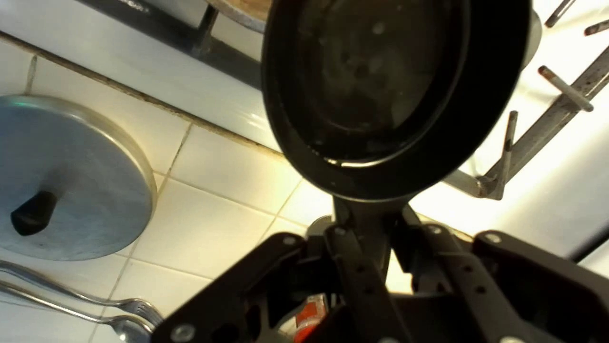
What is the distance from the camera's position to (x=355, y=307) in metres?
0.08

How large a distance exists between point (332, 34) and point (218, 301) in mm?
109

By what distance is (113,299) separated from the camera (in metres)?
0.39

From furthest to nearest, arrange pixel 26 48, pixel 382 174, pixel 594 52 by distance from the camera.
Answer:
pixel 594 52
pixel 26 48
pixel 382 174

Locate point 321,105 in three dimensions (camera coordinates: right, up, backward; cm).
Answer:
(0.7, 3.1, -15.6)

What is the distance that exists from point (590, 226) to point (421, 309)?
494 millimetres

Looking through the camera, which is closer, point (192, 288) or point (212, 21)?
point (212, 21)

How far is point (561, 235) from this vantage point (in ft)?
1.48

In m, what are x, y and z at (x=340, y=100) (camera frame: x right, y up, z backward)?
(0.015, 0.033, -0.157)

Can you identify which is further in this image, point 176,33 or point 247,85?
point 247,85

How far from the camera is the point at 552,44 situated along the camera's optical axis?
0.999 ft

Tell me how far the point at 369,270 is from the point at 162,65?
235 mm

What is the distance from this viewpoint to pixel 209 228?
355 millimetres

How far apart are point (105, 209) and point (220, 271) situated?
0.474 ft

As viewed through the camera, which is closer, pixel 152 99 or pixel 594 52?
pixel 152 99

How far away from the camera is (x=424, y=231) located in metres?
0.13

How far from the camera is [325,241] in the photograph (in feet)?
0.40

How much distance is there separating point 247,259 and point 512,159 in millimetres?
349

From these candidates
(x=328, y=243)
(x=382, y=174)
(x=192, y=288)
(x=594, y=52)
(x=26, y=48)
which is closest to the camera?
(x=328, y=243)

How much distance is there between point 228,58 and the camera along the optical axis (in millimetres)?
268

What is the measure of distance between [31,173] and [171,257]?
0.15 meters

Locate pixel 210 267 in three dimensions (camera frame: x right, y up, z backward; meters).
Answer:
(-0.107, -0.103, -0.385)

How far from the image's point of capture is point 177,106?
0.28m
